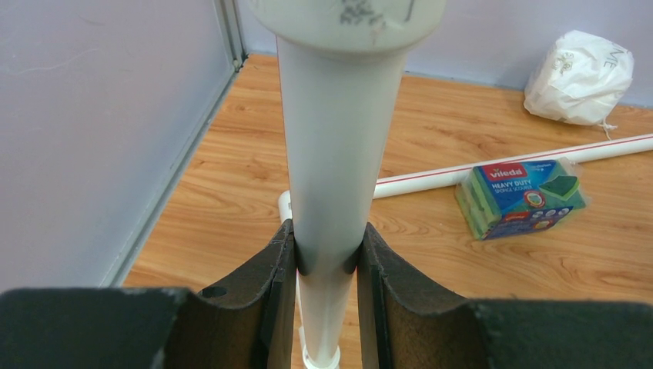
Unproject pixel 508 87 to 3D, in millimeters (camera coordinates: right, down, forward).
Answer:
(330, -189, 619)

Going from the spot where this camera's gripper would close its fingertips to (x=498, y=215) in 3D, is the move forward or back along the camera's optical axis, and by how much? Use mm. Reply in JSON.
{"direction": "forward", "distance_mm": 222}

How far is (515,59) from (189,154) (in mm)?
575

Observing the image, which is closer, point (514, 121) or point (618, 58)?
point (618, 58)

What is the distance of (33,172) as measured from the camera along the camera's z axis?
0.31 metres

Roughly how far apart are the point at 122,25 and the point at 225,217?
0.26m

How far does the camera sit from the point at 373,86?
6.5cm

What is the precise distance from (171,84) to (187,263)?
0.884ft

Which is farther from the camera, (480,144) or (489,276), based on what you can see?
(480,144)

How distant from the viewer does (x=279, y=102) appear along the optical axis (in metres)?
0.56

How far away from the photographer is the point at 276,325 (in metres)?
0.07

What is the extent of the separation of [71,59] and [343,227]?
37.2cm

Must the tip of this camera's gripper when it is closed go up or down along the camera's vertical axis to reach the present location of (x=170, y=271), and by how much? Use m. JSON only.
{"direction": "down", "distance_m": 0.080}

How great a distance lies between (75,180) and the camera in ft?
1.16

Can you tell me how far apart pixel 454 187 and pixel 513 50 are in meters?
0.30

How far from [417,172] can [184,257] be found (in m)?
0.32

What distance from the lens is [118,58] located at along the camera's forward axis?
1.259 ft

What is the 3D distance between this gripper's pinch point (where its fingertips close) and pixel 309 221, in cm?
4.8

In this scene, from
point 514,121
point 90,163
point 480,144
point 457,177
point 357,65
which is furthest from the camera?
point 514,121

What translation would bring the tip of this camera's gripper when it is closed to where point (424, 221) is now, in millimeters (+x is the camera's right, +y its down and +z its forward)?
(121, 27, 283)

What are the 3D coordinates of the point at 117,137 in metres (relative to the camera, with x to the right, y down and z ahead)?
(-0.263, -0.061, 0.403)

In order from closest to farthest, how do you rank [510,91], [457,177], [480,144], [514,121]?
[457,177]
[480,144]
[514,121]
[510,91]

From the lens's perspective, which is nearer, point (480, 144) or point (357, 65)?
point (357, 65)

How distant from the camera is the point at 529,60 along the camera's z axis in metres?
0.58

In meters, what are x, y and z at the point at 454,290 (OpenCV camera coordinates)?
(0.141, 0.118, 0.382)

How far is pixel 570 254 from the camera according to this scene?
41.1 centimetres

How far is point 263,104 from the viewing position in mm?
553
